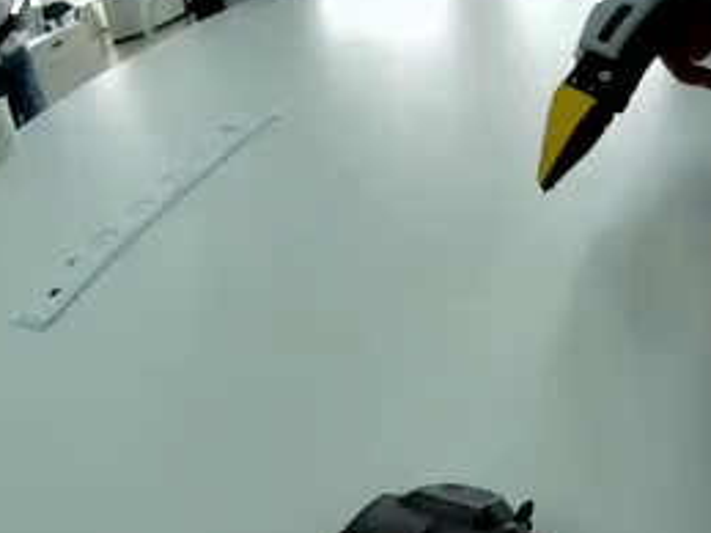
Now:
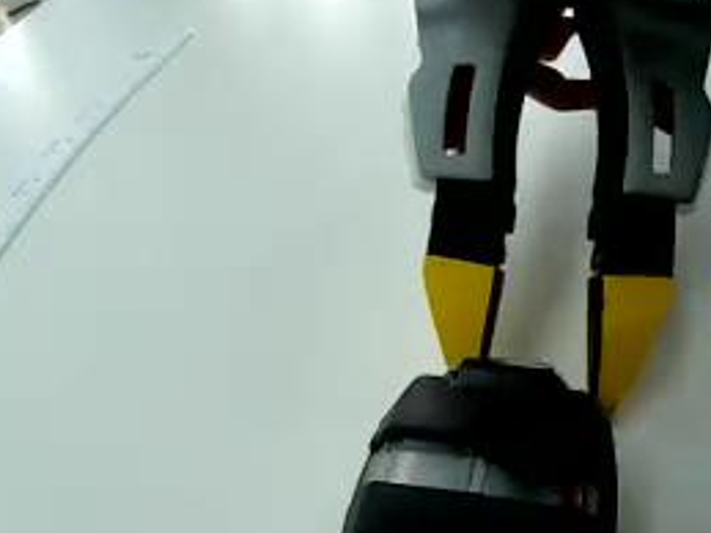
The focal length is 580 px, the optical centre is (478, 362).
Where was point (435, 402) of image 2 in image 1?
[389, 519]
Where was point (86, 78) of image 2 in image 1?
[178, 137]
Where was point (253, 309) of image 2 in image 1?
[296, 394]
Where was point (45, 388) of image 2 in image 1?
[102, 427]
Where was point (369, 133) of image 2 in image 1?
[424, 243]
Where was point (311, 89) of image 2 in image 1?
[380, 190]
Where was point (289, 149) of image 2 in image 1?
[351, 248]
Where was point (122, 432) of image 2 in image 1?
[164, 480]
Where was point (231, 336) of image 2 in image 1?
[273, 415]
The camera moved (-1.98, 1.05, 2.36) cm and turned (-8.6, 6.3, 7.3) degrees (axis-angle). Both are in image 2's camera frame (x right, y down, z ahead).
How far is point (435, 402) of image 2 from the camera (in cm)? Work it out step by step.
Match in image 1: (389, 519)
Lens distortion: small
Without the rotation = (389, 519) rotated by (8.6, -6.3, -7.3) degrees = (341, 445)
Disparity in x = 341 - 435 = -94 px
Pixels from centre = 341 - 478 = -137 px
Depth = (focal length * move right - pixels from centre * move ahead) / disparity = (580 * (-1.98) - (-137) * 2.36) / (-94) = (-1148.4 - (-323.32)) / (-94) = -825.08 / (-94) = 8.8 cm
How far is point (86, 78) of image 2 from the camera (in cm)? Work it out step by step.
Match in image 1: (178, 137)
Lens distortion: too large to triangulate
Depth: about 38.4 cm
